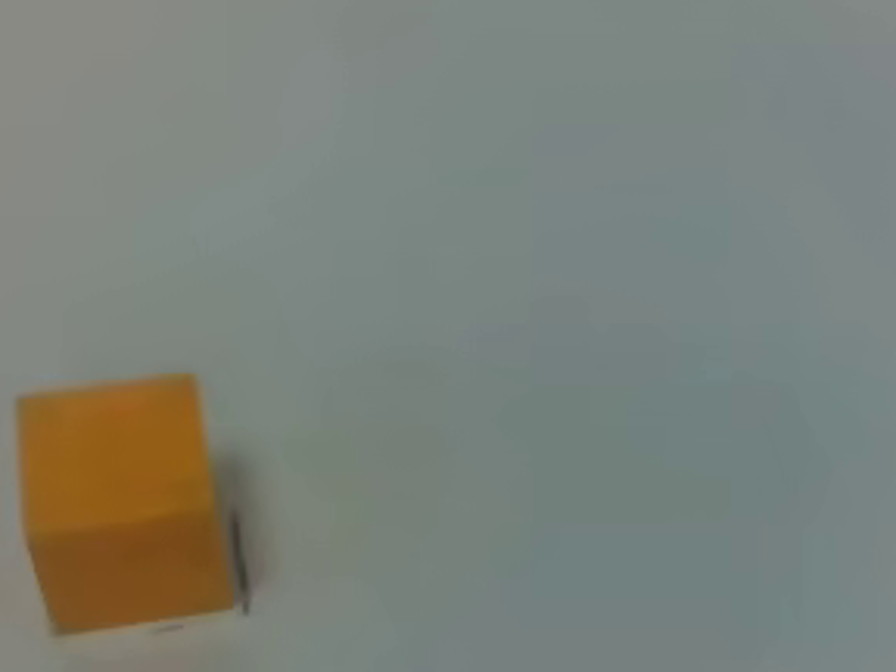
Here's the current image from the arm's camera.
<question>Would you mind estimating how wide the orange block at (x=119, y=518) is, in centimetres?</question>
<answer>~4.1 centimetres</answer>
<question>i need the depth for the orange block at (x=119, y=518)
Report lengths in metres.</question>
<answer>~0.410 metres</answer>
